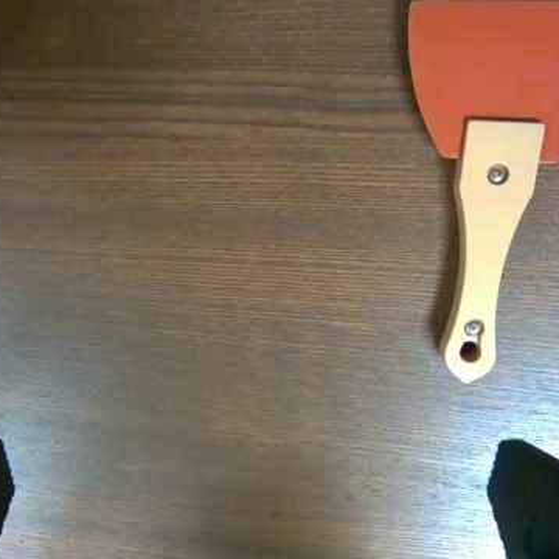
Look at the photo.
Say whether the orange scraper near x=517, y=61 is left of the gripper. No.
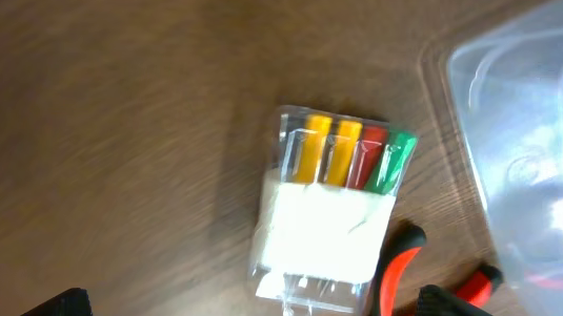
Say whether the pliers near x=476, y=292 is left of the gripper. No.
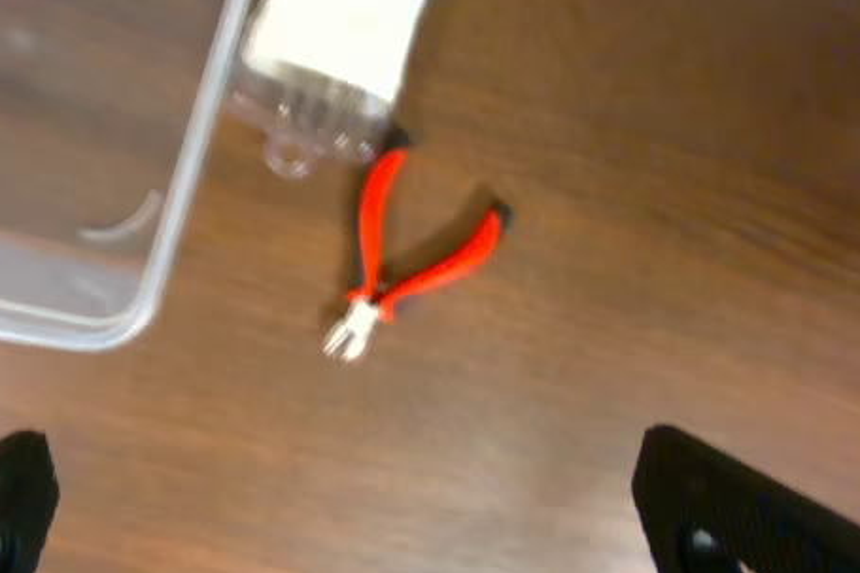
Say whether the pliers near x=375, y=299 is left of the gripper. No.
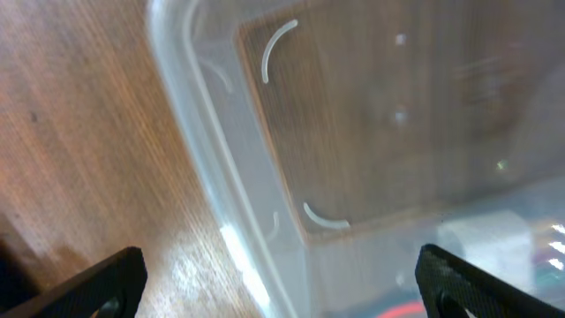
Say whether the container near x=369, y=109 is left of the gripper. No.
